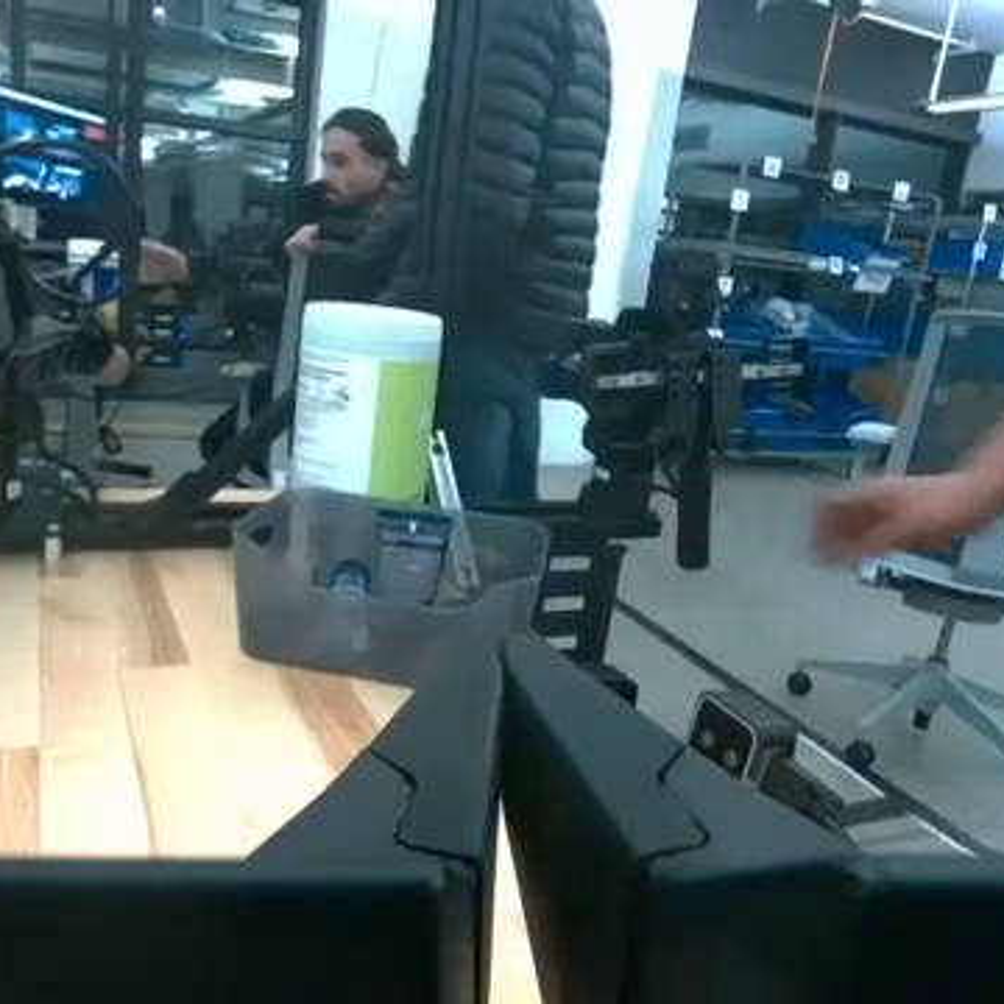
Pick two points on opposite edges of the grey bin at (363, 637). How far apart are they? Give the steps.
Physical size ≈ 18.7 cm
Edge pixels: (234, 570), (530, 611)
Size in pixels = √((530 - 234)² + (611 - 570)²) = 299 px
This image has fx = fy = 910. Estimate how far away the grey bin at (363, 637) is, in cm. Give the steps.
Depth = focal length · physical size / size in pixels = 910 · 18.7 / 299 = 56.9 cm
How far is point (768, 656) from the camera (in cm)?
280.8
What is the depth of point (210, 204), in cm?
454.0
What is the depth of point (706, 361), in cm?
80.5
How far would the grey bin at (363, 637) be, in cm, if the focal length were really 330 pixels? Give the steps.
Depth = focal length · physical size / size in pixels = 330 · 18.7 / 299 = 20.6 cm
